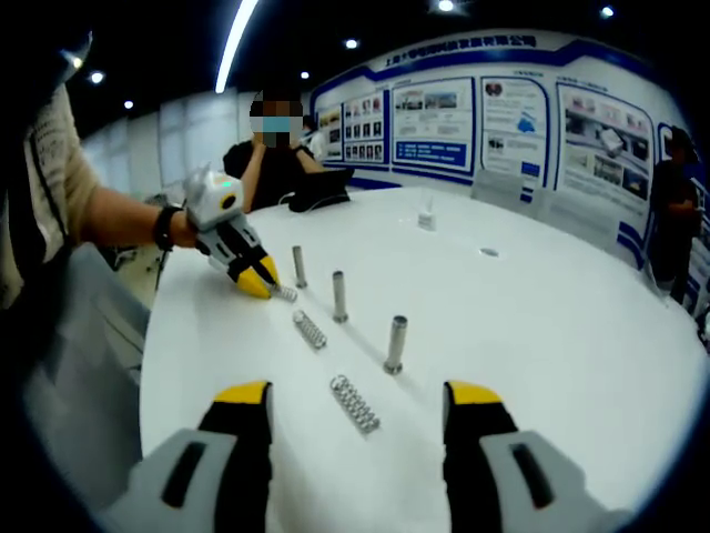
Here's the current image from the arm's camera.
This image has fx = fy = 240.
Is the surface at (241,104) at a shallower depth than the seated person at (279,156)? Answer yes or no. Answer: no
What's the additional depth of the surface at (335,130) compared with the surface at (383,110)? Use centimeters. Round it. Answer: The surface at (335,130) sits 100 cm further back.
What is the distance between the camera and the surface at (204,118)? Use centimeters. Round it. Answer: It's roughly 265 cm from the lens.
Of the surface at (525,263) and the surface at (352,98), which lies nearer to the camera? Answer: Should be the surface at (525,263).
Next, the distance between the seated person at (279,156) and the surface at (204,118). Use centimeters. Round it. Answer: Looks like 370 cm.
